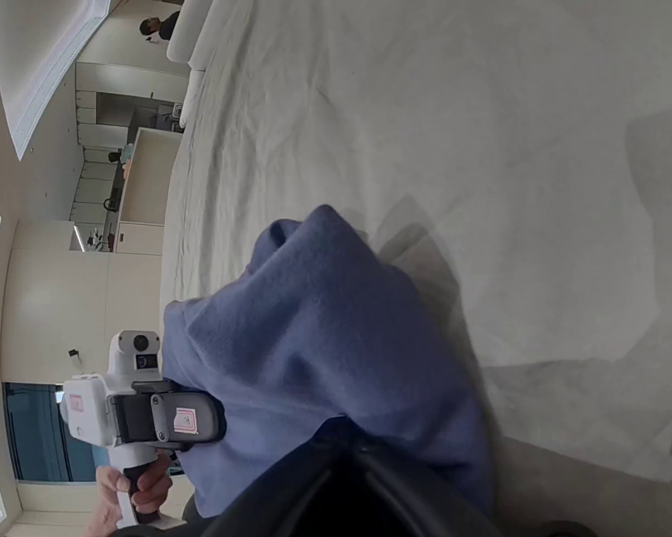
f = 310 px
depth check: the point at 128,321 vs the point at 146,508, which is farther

The point at 128,321

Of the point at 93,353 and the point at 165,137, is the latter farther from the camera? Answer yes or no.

Yes

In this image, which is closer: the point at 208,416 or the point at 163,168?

The point at 208,416

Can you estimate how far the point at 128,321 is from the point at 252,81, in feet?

11.9 feet

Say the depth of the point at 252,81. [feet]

0.8 feet

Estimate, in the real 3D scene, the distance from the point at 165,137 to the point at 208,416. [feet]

16.7 feet

